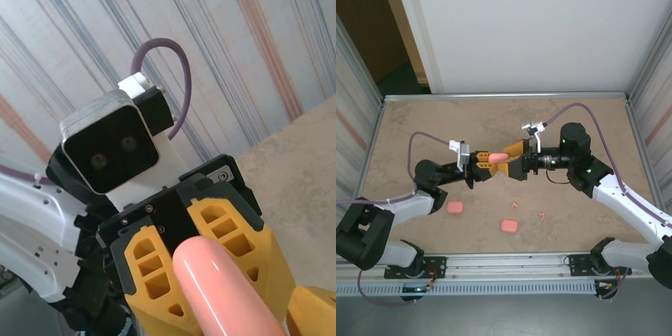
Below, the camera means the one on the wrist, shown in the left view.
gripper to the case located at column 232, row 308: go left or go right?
right

